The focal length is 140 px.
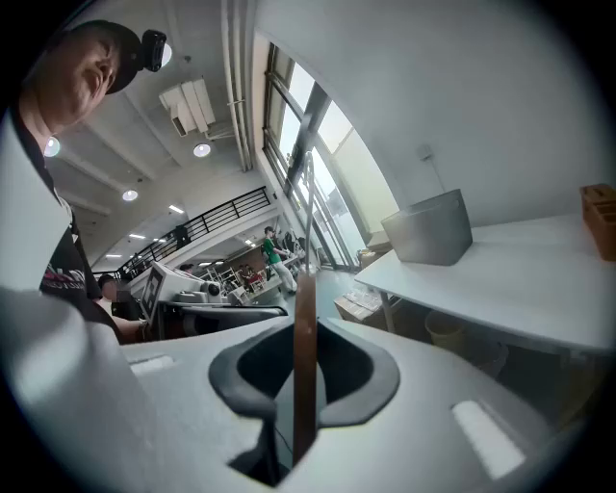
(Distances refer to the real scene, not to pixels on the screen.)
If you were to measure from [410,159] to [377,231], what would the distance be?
1.271 m

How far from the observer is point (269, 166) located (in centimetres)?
443.0

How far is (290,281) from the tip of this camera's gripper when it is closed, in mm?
3516

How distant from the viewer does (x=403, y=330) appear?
2.815 ft

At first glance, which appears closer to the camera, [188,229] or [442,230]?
[442,230]

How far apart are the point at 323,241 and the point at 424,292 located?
3.390 meters

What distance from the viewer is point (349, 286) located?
2515 mm

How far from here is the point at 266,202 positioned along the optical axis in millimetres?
4829

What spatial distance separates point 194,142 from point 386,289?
621.3 centimetres

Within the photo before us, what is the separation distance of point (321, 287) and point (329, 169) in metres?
2.350

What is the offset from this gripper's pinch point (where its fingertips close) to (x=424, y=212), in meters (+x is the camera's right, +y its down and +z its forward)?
(0.431, -0.168, 0.331)

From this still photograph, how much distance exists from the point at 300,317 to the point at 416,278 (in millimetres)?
611

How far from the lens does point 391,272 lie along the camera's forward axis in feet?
2.187

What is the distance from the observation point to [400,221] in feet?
1.882

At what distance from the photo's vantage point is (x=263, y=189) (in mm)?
4834

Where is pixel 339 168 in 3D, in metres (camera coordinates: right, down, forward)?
(0.467, -1.137, 2.002)

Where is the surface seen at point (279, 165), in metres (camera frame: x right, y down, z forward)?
(-0.838, -2.337, 3.951)

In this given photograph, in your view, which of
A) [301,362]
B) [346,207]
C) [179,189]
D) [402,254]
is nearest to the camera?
[301,362]

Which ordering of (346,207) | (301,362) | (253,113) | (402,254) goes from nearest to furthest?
(301,362), (402,254), (346,207), (253,113)

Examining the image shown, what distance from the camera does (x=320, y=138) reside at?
6.425ft

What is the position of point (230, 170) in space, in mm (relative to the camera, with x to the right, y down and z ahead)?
(-2825, -2675, 4616)

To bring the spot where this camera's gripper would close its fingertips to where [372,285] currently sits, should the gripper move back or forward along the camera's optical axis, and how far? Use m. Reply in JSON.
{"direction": "forward", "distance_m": 0.552}

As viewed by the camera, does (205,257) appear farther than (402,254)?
Yes

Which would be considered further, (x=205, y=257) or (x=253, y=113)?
(x=205, y=257)

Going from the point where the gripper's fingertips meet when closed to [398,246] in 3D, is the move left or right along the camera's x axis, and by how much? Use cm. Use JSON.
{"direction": "right", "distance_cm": 46.5}

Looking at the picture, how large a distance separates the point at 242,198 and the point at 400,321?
538.8 centimetres

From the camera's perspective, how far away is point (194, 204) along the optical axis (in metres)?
4.425
